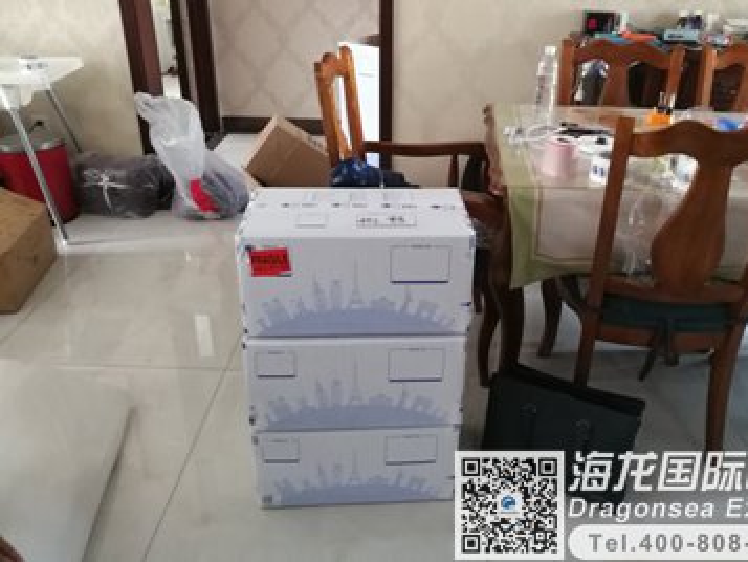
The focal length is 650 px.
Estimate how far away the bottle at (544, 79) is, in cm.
216.5
